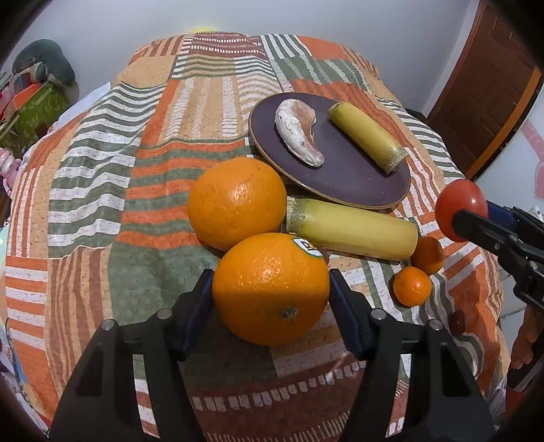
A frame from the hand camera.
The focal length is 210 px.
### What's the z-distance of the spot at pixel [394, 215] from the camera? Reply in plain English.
The spot at pixel [394, 215] sits 0.189 m from the camera.

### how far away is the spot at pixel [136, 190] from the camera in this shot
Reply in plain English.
The spot at pixel [136, 190] has a depth from the camera of 0.159 m.

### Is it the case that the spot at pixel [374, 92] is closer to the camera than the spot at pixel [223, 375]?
no

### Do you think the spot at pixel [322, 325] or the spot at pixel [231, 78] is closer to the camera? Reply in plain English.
Looking at the spot at pixel [322, 325] and the spot at pixel [231, 78], the camera sits closer to the spot at pixel [322, 325].

